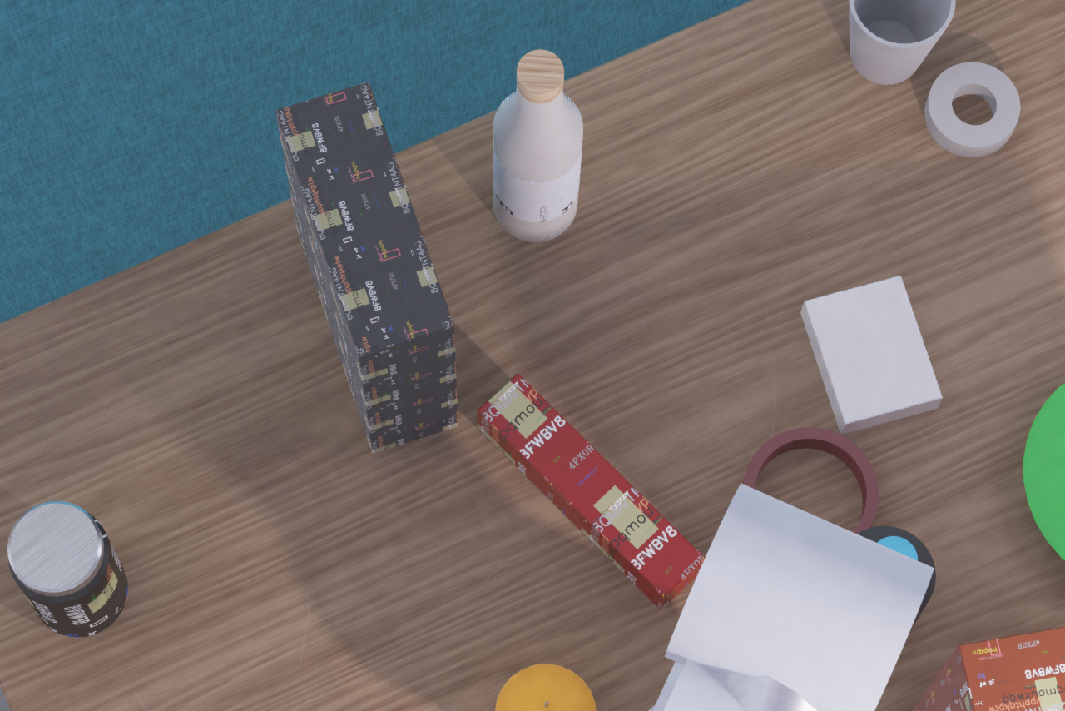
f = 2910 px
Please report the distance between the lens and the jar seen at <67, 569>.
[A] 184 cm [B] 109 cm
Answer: [A] 184 cm
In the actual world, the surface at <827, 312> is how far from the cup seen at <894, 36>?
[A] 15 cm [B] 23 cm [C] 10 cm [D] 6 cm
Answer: [B] 23 cm
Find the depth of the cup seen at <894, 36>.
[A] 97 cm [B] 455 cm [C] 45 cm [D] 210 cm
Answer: [D] 210 cm
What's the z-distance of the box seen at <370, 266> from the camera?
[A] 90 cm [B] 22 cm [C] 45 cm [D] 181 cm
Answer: [D] 181 cm
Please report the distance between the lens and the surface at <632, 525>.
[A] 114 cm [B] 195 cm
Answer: [B] 195 cm
